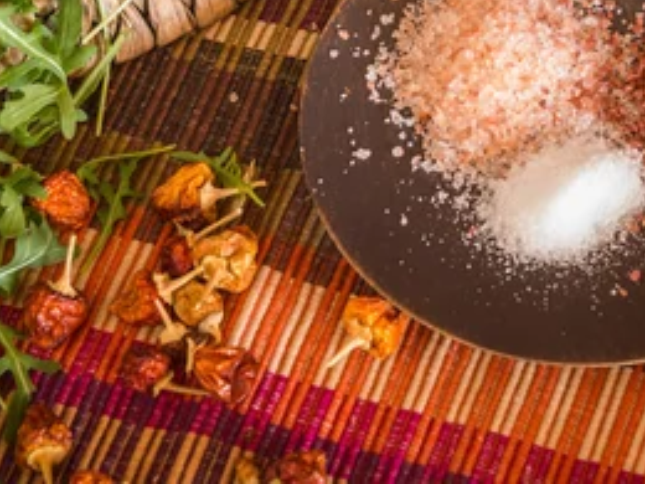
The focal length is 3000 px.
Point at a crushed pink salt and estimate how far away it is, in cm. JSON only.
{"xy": [497, 68], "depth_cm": 106.2}
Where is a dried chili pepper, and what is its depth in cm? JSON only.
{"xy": [55, 309], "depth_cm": 105.6}
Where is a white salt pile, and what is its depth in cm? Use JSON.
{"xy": [566, 199], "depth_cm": 104.2}
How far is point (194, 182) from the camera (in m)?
1.068
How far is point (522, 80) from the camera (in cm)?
106.2
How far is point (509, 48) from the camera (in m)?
1.066
